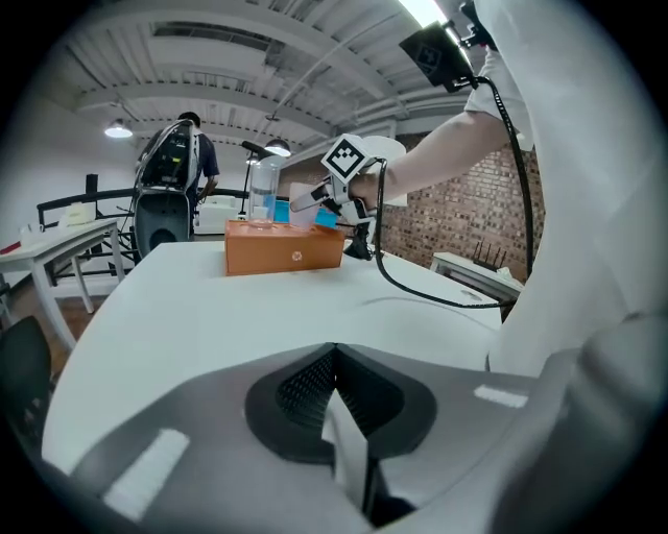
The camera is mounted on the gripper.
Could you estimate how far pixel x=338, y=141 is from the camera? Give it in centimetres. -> Approx. 22.9 centimetres
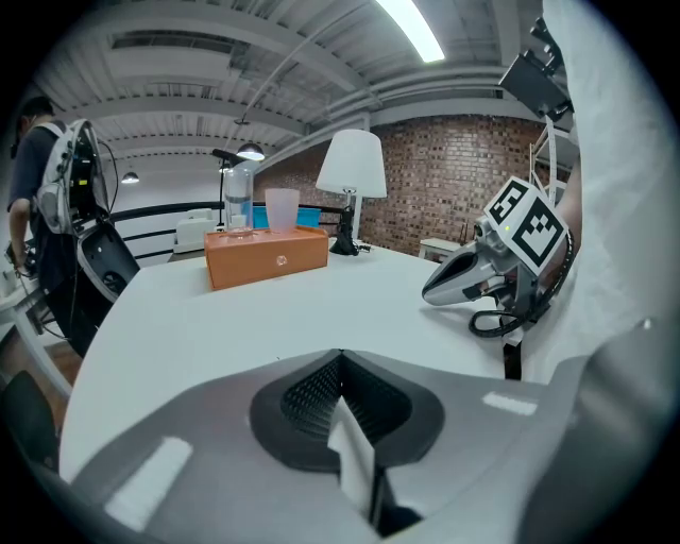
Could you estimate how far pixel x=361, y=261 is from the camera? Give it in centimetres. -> Approx. 44.6 centimetres
